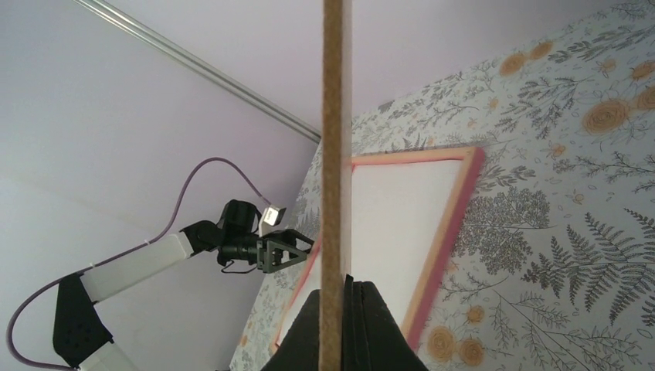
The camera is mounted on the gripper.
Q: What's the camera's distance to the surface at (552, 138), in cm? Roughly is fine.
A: 38 centimeters
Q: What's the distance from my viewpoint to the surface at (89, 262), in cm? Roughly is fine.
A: 76 centimeters
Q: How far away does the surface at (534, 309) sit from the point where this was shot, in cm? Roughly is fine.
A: 32 centimeters
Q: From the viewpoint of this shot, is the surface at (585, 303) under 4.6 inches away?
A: no
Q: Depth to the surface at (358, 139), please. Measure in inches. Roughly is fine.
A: 32 inches
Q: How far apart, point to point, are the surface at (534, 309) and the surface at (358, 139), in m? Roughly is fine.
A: 0.56 meters
